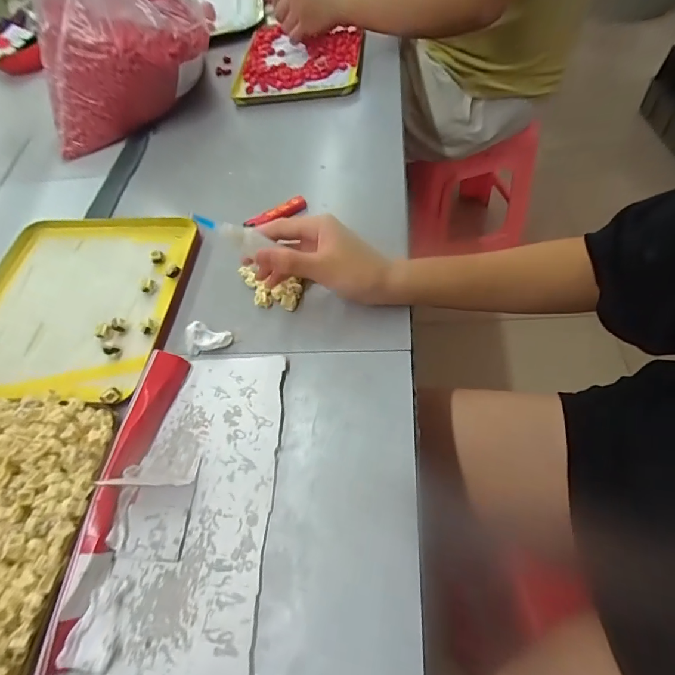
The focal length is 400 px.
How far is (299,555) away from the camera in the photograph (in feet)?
0.95

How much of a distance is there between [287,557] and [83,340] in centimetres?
32.3

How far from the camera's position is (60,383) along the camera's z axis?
389 millimetres

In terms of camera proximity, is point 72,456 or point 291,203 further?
point 291,203

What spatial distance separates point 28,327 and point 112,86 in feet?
1.11

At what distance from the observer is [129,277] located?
18.12 inches

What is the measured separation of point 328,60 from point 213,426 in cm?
60.5

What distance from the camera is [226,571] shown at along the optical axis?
0.29 meters

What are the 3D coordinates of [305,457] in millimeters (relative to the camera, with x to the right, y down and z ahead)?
(-27, 98, 323)

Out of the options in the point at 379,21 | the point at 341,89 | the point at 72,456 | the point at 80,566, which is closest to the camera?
the point at 80,566

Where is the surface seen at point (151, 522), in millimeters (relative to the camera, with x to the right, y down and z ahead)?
(-145, 144, 309)

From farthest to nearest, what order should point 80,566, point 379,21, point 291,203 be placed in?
point 379,21 > point 291,203 > point 80,566

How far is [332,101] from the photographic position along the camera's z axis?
0.60 meters

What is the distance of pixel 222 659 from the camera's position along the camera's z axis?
258mm

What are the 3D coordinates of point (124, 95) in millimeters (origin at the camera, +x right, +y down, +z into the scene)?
(-289, -330, 539)

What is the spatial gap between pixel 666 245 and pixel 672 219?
0.091 ft

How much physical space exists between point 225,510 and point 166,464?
0.218ft

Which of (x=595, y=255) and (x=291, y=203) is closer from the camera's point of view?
(x=595, y=255)

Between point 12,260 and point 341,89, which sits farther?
point 341,89

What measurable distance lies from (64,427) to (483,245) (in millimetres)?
1119

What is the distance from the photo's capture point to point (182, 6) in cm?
53.4

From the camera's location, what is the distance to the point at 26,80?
766mm

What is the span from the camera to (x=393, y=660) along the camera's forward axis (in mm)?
252
